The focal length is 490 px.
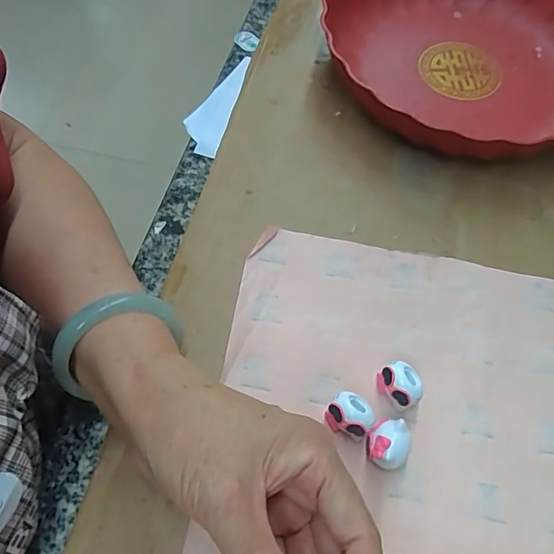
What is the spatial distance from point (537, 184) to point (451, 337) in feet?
0.49

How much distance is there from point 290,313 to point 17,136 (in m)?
0.21

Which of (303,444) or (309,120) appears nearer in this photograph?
(303,444)

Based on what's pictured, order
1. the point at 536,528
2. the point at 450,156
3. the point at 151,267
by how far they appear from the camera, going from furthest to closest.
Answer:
the point at 450,156
the point at 151,267
the point at 536,528

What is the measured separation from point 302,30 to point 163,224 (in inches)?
9.24

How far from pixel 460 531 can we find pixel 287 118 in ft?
1.02

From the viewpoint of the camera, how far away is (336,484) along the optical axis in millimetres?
193

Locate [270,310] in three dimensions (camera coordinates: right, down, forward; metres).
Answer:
(-0.004, 0.022, 0.309)

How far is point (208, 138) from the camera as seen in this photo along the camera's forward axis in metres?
0.38

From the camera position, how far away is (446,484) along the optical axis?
26.5 cm

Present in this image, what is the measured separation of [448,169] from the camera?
369 mm

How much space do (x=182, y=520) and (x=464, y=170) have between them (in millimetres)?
304

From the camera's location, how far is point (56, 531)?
256 mm

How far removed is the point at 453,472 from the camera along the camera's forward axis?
269mm

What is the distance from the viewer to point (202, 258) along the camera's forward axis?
328 mm

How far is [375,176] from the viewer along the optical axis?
368 millimetres

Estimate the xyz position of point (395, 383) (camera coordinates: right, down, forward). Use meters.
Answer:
(0.066, 0.059, 0.270)

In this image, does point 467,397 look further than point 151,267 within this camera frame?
No

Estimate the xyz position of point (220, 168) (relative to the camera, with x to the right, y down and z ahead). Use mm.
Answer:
(-43, -83, 370)

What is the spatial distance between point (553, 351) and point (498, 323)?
0.119 ft

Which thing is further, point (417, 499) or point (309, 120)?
point (309, 120)

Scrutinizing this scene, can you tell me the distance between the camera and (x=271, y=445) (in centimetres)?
19.6

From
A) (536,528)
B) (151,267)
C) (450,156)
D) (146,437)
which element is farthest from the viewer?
(450,156)
